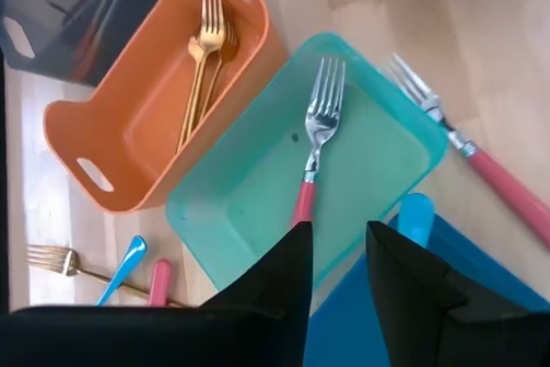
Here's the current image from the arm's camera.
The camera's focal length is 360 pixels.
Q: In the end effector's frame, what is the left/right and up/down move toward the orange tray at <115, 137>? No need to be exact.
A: The gripper should go 20 centimetres to the left and 3 centimetres down.
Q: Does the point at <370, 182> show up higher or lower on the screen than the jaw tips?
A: In the shot, the point at <370, 182> appears higher than the jaw tips.
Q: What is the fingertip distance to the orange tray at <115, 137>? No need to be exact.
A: The orange tray at <115, 137> is 33 centimetres away.
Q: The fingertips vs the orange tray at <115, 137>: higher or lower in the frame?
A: The fingertips are lower in the frame.
